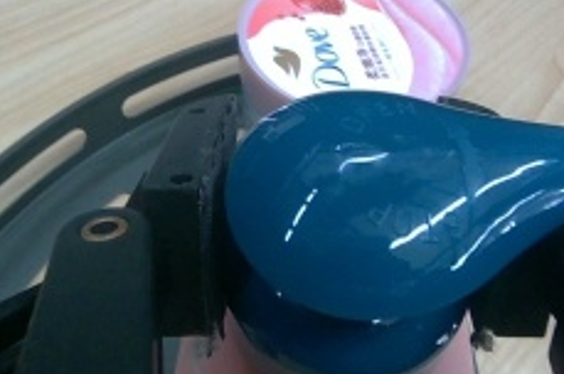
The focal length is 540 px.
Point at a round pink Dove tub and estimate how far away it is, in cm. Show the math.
Position in the image: (353, 43)
Opposite edges: (241, 50), (456, 22)
Apparent size = sqrt((456 - 241)^2 + (50 - 22)^2) = 217 px
Real size ≈ 9.3 cm
Depth = focal length * real size / apparent size = 540 * 9.3 / 217 = 23.1 cm
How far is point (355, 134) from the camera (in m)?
0.080
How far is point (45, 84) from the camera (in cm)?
29.3
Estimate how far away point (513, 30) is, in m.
0.342
